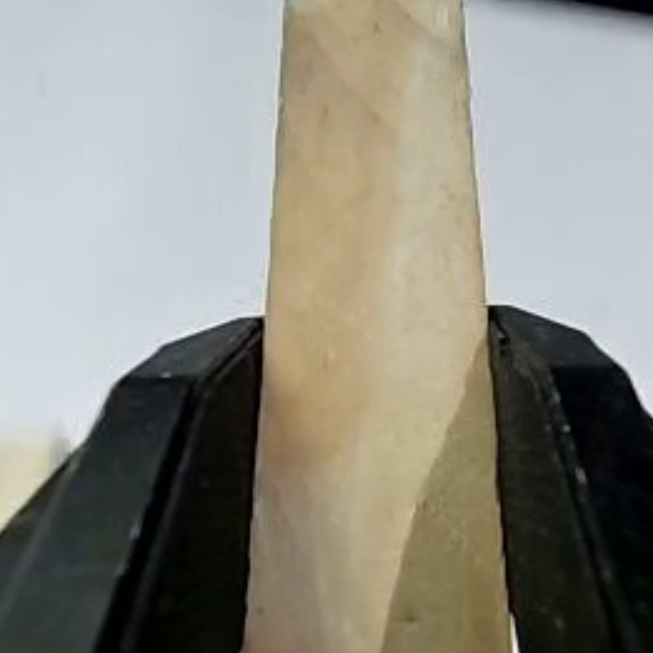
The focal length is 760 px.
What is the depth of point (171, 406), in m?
0.073
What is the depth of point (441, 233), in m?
0.102
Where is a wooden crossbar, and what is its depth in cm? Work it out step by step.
Location: (371, 158)
Edge pixels: (268, 291), (480, 277)
Apparent span = sqrt((480 - 268)^2 + (291 - 277)^2) = 212 px
True span: about 2.8 cm
Depth = focal length * true span / apparent span = 760 * 2.8 / 212 = 10.0 cm
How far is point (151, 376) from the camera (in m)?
0.076
